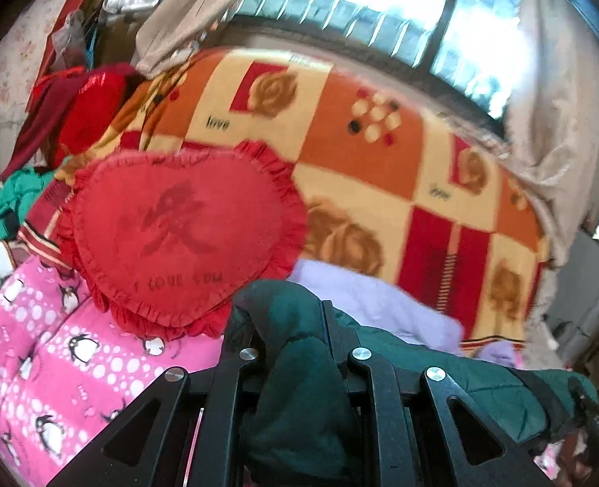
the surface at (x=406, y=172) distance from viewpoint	47.1 cm.
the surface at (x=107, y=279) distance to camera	26.1 cm.
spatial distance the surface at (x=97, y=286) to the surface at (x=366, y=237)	48.3 cm.
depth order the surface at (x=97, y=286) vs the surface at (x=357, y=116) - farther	The surface at (x=357, y=116).
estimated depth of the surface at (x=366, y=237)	47.0 cm.
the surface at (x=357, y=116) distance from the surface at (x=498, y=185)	42.5 cm.
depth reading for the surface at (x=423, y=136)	47.2 cm.
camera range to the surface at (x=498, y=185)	48.0 cm.
